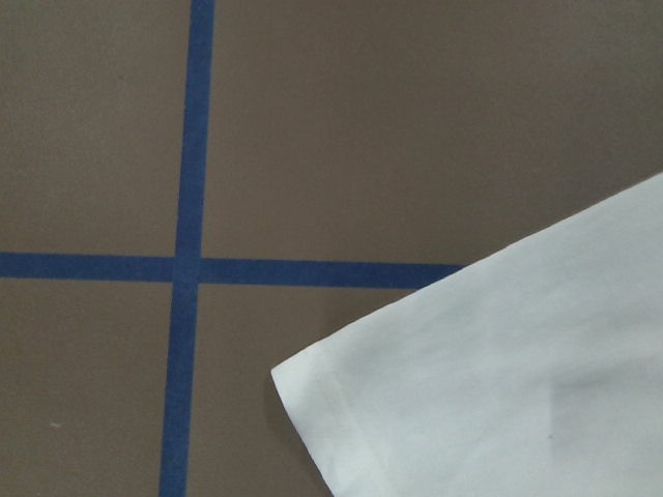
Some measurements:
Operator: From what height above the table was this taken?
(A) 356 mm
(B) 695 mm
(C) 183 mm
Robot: C
